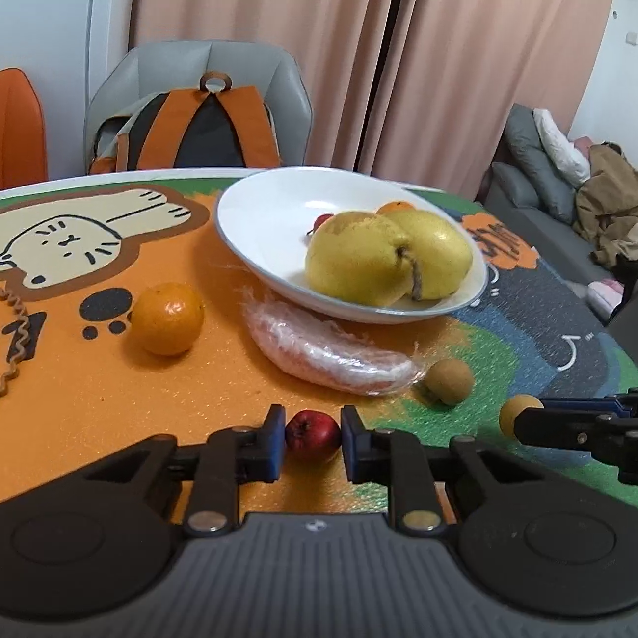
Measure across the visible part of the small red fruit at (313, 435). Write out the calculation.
True size ~ 2.0 cm
Opposite edges: (313, 410), (313, 461)
Size in the image = 461 - 410 = 51 px
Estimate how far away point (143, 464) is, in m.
0.078
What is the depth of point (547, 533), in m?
0.048
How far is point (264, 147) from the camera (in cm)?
59.7
